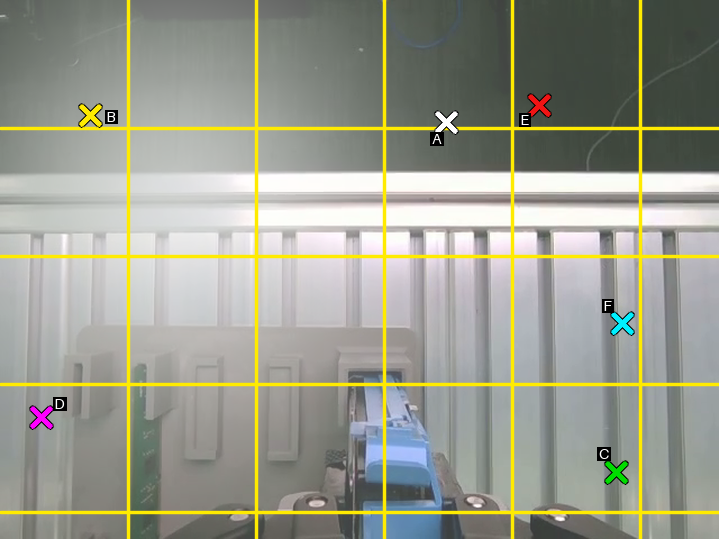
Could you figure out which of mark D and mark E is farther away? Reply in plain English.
Given mark D and mark E, the farther one from the lens is mark E.
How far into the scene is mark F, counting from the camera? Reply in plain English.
Mark F lies at roughly 27.5cm from the camera.
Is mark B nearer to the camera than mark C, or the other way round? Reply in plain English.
Comparing how far mark C and mark B are from the camera, the nearer is mark C.
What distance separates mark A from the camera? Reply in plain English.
The camera's distance to mark A comes out to 106.6cm.
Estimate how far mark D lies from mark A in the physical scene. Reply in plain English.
Measured in 3D, the distance from mark A to mark D is 100.3cm.
